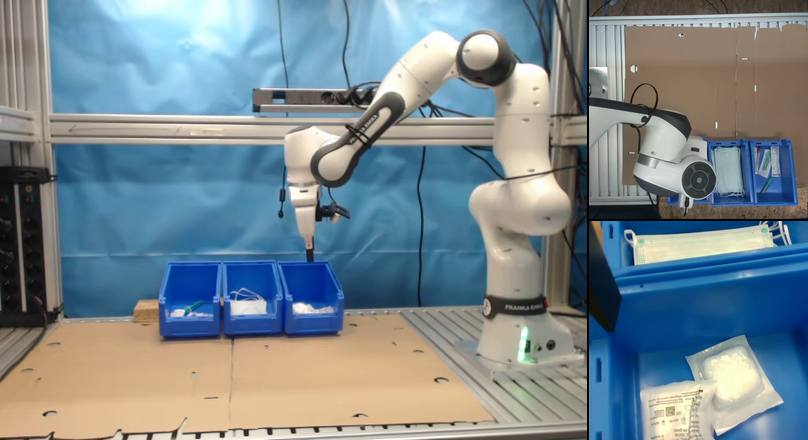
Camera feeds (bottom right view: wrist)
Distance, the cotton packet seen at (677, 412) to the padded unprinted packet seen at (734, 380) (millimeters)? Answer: The vector from the cotton packet seen at (677, 412) to the padded unprinted packet seen at (734, 380) has a length of 64 millimeters.
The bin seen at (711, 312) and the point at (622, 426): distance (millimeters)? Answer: The distance from the bin seen at (711, 312) to the point at (622, 426) is 125 millimeters.
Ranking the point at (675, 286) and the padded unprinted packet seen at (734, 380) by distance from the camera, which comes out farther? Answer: Out of the point at (675, 286) and the padded unprinted packet seen at (734, 380), the one further from the camera is the padded unprinted packet seen at (734, 380).
